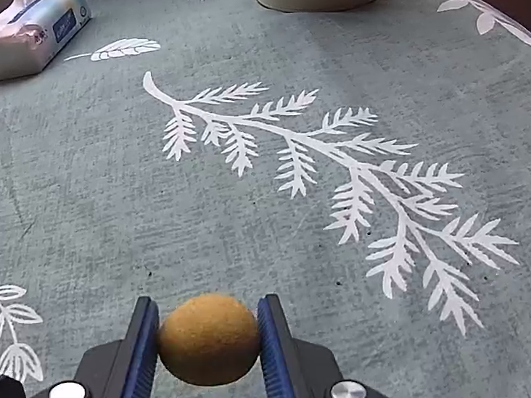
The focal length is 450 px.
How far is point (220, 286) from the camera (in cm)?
18.1
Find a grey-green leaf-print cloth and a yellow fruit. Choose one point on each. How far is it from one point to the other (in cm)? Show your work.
Grey-green leaf-print cloth: pixel (451, 212), depth ≈ 17.6 cm
Yellow fruit: pixel (210, 343), depth ≈ 10.7 cm
Difference across the image ≈ 11.1 cm
Depth difference = 17.6 - 10.7 = 6.9 cm
Straight-line distance = √(difference across the image² + depth difference²) = √(11.1² + 6.9²) = 13.1 cm
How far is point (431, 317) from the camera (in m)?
0.145
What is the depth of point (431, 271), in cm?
15.8
